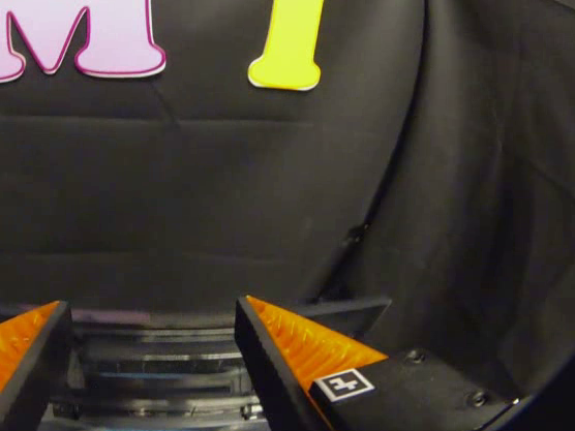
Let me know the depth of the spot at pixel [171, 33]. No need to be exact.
It's roughly 47 centimetres from the lens.

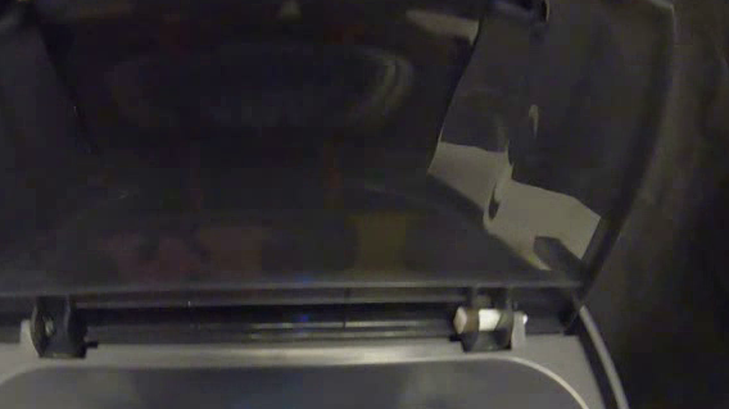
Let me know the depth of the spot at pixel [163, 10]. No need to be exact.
It's roughly 13 centimetres from the lens.

